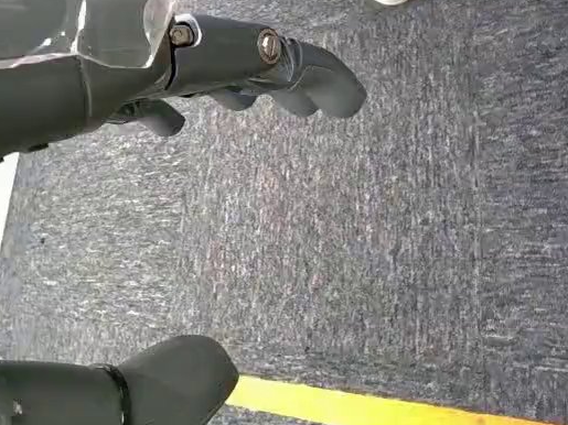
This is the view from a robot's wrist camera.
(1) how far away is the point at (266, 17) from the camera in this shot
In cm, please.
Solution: 83.0
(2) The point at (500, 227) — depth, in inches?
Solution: 22.4
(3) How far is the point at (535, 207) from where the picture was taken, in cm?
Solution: 55.5
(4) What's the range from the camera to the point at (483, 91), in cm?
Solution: 61.6
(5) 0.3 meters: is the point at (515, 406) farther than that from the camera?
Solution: Yes.
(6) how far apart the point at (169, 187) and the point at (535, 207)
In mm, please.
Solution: 579
